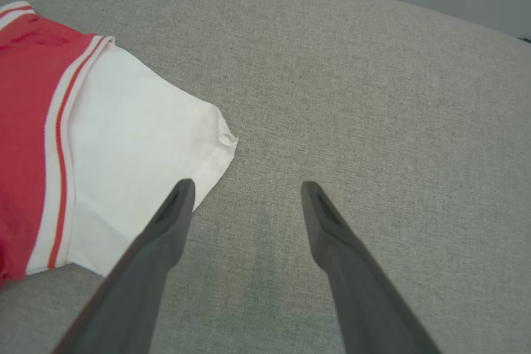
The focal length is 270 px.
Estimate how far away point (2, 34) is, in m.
0.179
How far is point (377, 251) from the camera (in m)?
0.177
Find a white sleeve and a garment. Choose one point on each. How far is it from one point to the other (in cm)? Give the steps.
White sleeve: pixel (152, 138), depth ≈ 17.3 cm
Garment: pixel (4, 212), depth ≈ 15.5 cm
Difference across the image ≈ 9.5 cm
Depth difference = 17.3 − 15.5 = 1.8 cm
Distance = √(difference across the image² + depth difference²) = √(9.5² + 1.8²) = 9.7 cm
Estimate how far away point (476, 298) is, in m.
0.179
